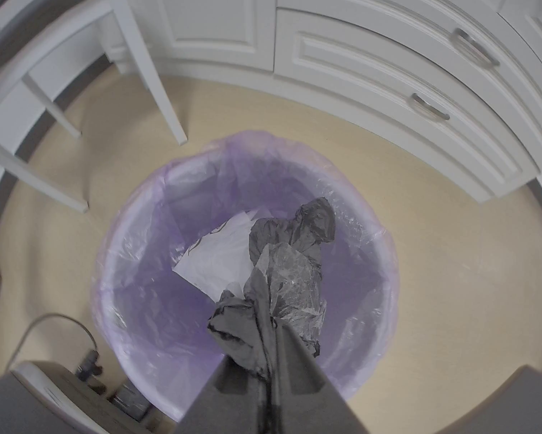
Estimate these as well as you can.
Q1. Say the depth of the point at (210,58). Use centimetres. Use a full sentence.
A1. Measured from the camera, the point at (210,58) is 45.1 centimetres away.

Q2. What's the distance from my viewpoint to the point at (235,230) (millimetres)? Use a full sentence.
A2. From the viewpoint of this photo, the point at (235,230) is 138 millimetres away.

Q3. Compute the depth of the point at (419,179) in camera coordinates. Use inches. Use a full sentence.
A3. The point at (419,179) appears at a camera distance of 17.7 inches.

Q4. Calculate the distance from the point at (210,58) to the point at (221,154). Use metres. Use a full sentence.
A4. The straight-line distance between the point at (210,58) and the point at (221,154) is 0.546 metres.

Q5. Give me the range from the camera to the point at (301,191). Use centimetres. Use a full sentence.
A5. Relative to the camera, the point at (301,191) sits at a depth of 16.3 centimetres.

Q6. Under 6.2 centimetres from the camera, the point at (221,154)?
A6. Nope

